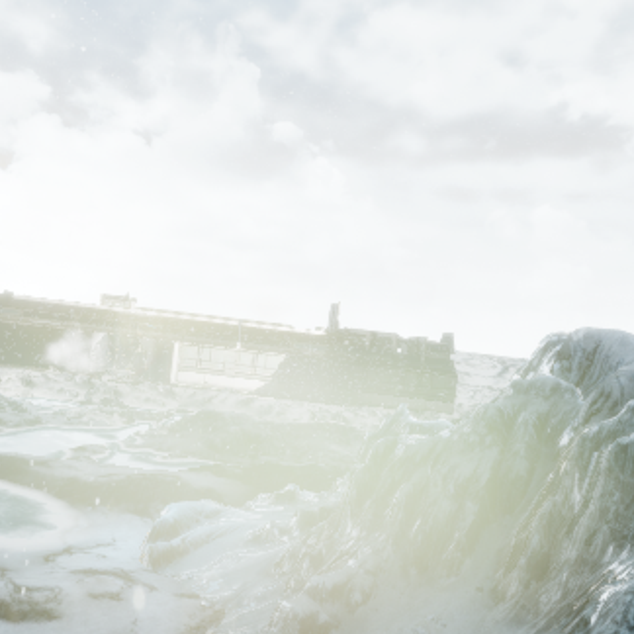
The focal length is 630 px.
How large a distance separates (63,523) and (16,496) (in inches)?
97.3

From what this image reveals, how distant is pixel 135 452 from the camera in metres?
21.9

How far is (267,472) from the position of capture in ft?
58.4

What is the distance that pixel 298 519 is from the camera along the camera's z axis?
11.2 meters

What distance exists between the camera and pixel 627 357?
387 inches

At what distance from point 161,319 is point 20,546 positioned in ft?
103

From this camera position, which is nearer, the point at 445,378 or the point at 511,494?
the point at 511,494

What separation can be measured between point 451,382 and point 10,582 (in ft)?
118

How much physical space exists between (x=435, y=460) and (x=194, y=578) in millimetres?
4655

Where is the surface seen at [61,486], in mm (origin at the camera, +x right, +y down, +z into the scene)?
(-6648, 4441, 15225)

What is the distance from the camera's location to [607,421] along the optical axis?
24.9 feet

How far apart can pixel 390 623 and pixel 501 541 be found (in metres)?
1.68

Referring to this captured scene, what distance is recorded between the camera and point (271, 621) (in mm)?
7600

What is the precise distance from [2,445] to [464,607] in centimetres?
1892

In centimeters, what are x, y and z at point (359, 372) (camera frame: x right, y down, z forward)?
(245, 379, 4132)

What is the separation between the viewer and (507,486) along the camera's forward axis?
27.4 ft

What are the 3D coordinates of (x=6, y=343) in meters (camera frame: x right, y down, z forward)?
(-20.08, 1.80, 37.80)

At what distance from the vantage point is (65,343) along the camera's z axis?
3840 cm

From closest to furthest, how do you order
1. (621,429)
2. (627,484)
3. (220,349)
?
(627,484)
(621,429)
(220,349)

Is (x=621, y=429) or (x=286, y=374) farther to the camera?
(x=286, y=374)

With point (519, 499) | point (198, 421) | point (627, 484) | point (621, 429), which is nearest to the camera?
point (627, 484)

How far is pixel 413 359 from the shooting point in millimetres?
42894

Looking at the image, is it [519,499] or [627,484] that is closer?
[627,484]
